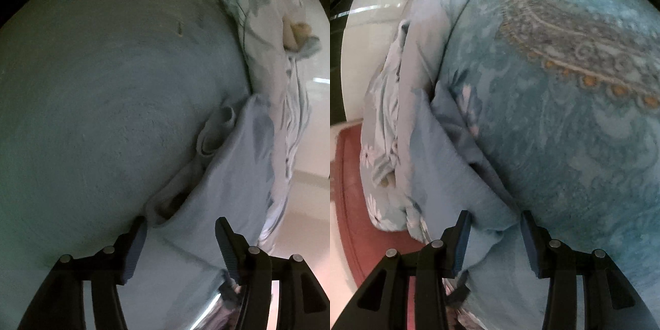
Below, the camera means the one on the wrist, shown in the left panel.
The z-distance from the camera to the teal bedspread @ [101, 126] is ten centimetres.
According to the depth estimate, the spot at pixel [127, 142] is twelve centimetres from the camera.
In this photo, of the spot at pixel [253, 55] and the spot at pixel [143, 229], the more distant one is the spot at pixel [253, 55].
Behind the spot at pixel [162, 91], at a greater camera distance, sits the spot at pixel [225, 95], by six centimetres.
